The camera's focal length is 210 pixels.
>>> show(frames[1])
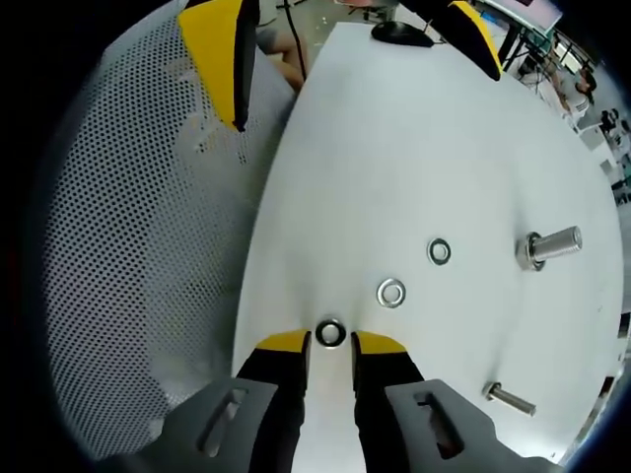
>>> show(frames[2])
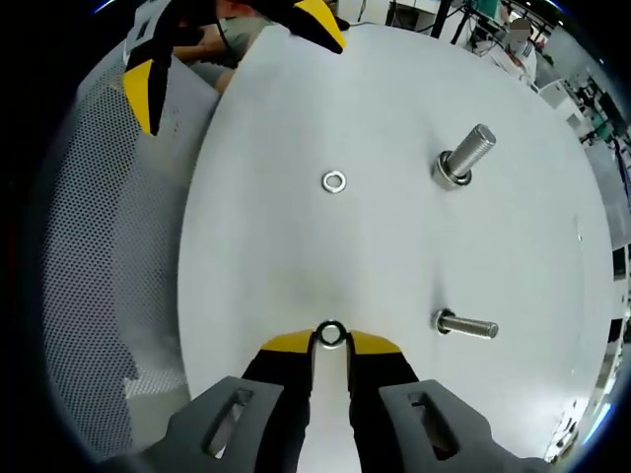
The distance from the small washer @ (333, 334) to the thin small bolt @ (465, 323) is 3 in.
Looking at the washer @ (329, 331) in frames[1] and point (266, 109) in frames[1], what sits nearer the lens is the washer @ (329, 331) in frames[1].
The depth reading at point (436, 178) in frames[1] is 6 in.
